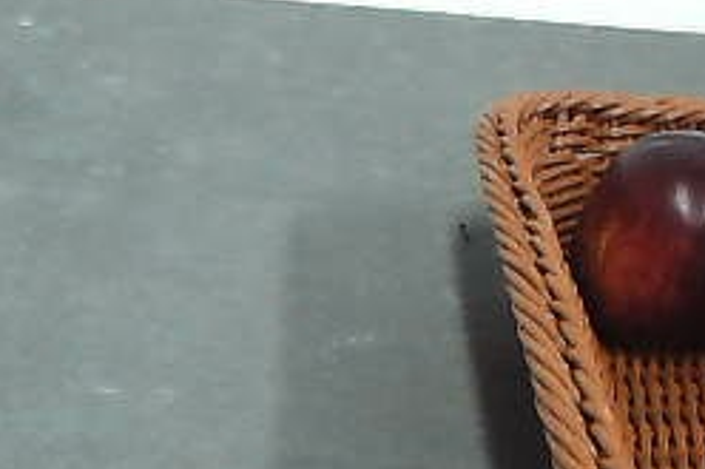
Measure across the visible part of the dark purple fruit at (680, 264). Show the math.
True size ≈ 6.3 cm
Edges: (674, 345), (691, 132)
Size in the image = √((691 - 674)² + (345 - 132)²) = 214 px
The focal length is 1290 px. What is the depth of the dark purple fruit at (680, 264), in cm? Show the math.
Distance = focal length × true size / size in the image = 1290 × 6.3 / 214 = 38.0 cm
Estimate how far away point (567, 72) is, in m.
0.649
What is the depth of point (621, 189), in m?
0.377
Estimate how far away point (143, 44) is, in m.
0.635
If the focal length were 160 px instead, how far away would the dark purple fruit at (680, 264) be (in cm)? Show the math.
Distance = focal length × true size / size in the image = 160 × 6.3 / 214 = 4.7 cm
